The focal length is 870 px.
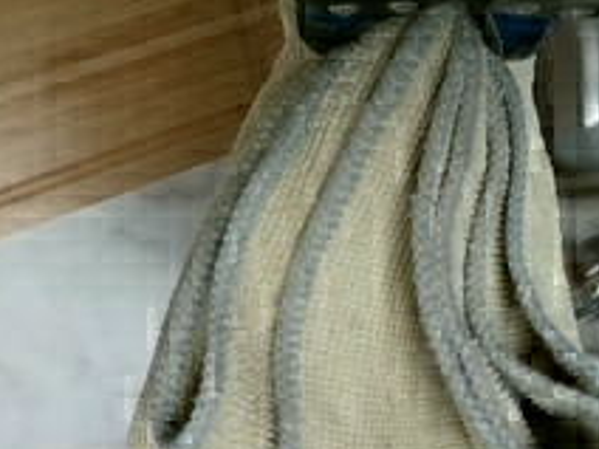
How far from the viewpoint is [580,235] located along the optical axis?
408 millimetres

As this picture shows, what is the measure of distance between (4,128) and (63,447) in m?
0.189

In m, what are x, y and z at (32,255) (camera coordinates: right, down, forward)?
(-0.153, 0.018, 0.492)

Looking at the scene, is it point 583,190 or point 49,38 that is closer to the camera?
point 583,190

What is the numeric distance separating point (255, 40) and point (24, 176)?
0.497ft

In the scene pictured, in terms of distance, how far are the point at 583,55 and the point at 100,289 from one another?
0.977ft

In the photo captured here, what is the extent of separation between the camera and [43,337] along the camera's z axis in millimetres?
497

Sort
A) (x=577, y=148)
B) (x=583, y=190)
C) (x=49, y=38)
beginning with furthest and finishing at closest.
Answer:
(x=49, y=38) > (x=583, y=190) > (x=577, y=148)

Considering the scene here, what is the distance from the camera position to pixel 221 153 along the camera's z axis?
0.499 meters

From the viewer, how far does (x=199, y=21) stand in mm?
491

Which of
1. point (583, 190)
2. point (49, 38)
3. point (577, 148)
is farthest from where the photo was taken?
point (49, 38)

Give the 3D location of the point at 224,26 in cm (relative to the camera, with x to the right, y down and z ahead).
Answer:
(-4.3, -11.2, 49.5)

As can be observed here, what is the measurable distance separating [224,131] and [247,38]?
0.179 ft

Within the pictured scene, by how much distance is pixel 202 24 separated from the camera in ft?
1.611

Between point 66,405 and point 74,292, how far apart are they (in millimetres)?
67

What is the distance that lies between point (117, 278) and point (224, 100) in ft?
0.398

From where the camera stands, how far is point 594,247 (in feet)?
1.318

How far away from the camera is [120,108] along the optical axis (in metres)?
0.483

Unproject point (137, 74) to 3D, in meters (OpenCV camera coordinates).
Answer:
(-0.091, -0.084, 0.484)

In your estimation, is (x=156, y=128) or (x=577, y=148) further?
(x=156, y=128)

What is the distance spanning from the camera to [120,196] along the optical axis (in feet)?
1.647

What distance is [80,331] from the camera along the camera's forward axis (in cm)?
50.2
